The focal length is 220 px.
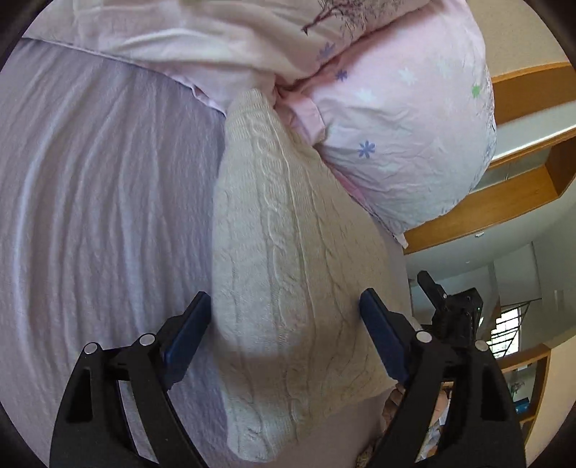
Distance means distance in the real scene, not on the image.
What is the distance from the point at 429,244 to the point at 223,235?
1.641 m

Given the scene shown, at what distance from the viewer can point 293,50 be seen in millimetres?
137

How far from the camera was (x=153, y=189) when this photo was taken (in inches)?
4.17

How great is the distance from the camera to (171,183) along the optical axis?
4.55 inches

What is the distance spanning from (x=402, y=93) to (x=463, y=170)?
198 millimetres

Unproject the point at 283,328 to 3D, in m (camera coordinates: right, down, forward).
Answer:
(-0.001, 0.040, 0.090)

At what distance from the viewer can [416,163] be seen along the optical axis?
0.819 feet

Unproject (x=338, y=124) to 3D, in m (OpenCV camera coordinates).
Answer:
(0.056, -0.118, 0.213)

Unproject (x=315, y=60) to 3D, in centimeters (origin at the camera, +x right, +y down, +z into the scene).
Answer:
(2.7, -16.5, 16.1)

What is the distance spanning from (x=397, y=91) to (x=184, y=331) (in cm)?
26.8

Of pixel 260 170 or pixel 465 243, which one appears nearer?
pixel 260 170

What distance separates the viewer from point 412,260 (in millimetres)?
1653

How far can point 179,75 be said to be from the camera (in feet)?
0.412

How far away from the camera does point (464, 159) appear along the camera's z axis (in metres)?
0.249

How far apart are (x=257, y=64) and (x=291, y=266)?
14.6 centimetres

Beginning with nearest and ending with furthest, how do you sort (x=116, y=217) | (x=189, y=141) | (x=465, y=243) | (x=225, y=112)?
(x=116, y=217) → (x=189, y=141) → (x=225, y=112) → (x=465, y=243)

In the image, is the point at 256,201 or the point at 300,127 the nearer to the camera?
the point at 256,201

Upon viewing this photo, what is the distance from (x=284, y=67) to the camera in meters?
0.150

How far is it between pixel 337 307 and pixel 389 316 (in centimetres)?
2.8

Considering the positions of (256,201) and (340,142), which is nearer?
(256,201)

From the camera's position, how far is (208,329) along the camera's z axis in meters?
0.105

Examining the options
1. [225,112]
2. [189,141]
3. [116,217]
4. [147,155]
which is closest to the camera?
[116,217]

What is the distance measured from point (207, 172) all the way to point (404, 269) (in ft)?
1.787
